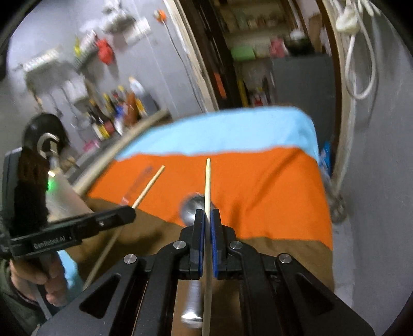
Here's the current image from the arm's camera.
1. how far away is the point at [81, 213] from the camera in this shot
Roughly 0.212 m.
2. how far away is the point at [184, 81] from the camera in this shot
Roughly 0.684 m.
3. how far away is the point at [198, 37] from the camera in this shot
Roughly 0.597 m.
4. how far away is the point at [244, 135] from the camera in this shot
Roughly 0.300 m.
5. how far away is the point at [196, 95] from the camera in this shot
Roughly 0.721 m.
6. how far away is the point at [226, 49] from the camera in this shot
Roughly 1.229 m.
